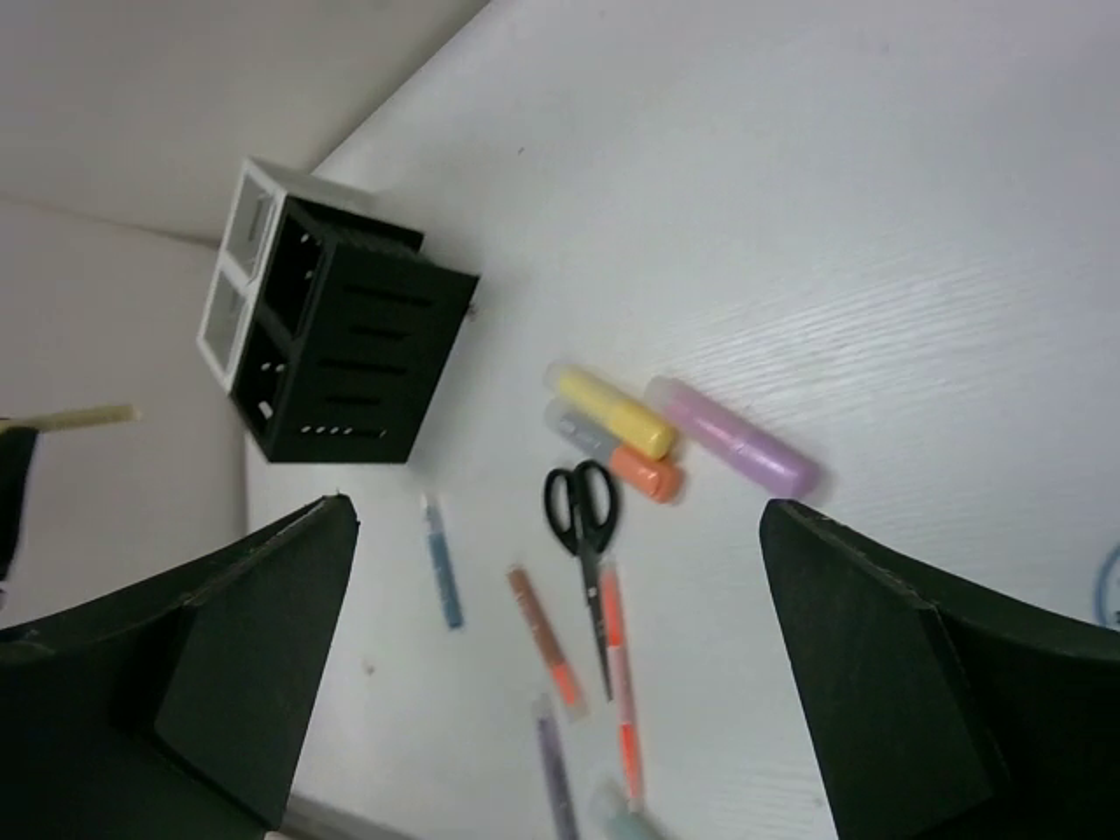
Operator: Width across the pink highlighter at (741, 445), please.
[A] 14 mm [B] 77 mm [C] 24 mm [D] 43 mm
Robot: C
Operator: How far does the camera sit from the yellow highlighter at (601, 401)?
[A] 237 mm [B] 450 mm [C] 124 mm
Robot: B
